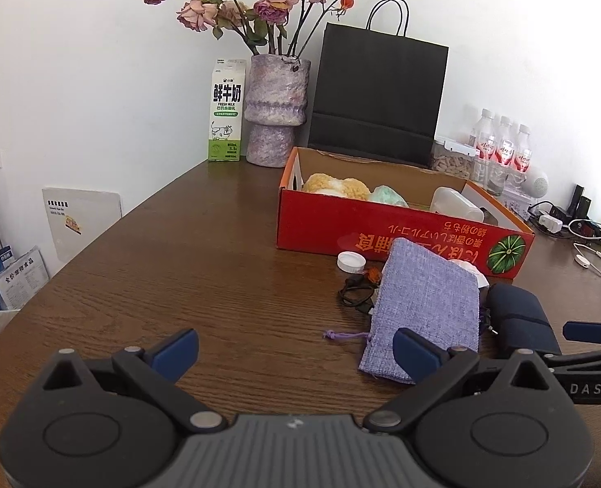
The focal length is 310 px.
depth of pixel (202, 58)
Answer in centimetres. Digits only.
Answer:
63.3
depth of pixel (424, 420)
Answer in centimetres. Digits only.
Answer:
5.5
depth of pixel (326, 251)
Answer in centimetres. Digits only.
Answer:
33.7
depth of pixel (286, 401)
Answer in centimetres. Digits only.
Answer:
17.8
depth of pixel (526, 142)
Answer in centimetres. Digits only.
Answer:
59.1
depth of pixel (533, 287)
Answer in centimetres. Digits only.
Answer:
33.4
